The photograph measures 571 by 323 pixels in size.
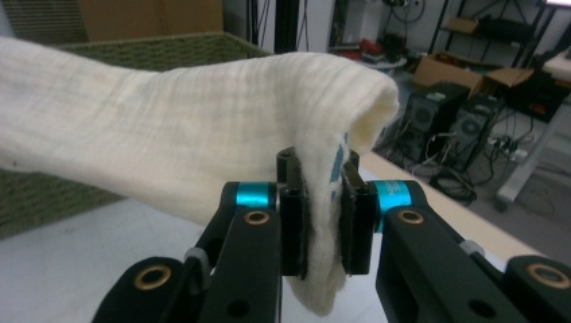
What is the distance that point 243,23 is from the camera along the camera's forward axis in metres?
2.140

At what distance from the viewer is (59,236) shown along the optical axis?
0.991 feet

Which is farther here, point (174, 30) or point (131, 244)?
point (174, 30)

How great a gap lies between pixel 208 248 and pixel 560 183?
2.116 meters

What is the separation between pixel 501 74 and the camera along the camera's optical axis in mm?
2159

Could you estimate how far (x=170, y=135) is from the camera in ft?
0.462

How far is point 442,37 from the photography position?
286.2 cm

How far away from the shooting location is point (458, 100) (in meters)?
1.567

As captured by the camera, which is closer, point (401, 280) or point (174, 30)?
point (401, 280)

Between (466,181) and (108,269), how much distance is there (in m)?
1.657

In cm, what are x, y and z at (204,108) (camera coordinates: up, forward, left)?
(2.4, 13.4, 3.7)

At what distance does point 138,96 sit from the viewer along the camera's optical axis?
0.518 feet

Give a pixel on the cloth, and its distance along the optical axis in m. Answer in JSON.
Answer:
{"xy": [167, 147], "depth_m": 0.140}

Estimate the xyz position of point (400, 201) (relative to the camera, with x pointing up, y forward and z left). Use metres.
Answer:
(-0.011, 0.077, -0.030)

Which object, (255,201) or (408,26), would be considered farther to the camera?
(408,26)

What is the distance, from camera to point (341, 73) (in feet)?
0.309

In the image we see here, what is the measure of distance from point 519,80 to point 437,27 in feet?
3.186

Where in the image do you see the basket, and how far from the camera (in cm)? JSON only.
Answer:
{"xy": [167, 43], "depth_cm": 53.3}

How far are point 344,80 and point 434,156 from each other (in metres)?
1.732
